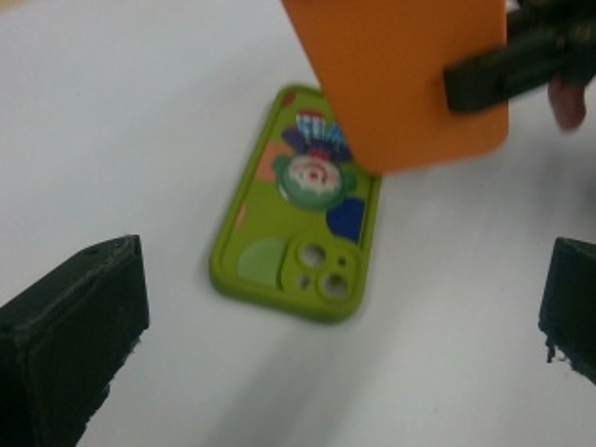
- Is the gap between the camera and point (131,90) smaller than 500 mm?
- yes
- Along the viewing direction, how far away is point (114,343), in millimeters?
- 76 mm
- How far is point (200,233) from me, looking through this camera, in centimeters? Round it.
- 21 cm
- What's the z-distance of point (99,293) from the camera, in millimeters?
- 71 mm
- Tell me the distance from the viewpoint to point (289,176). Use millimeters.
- 224 mm
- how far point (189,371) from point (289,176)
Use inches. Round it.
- 4 in
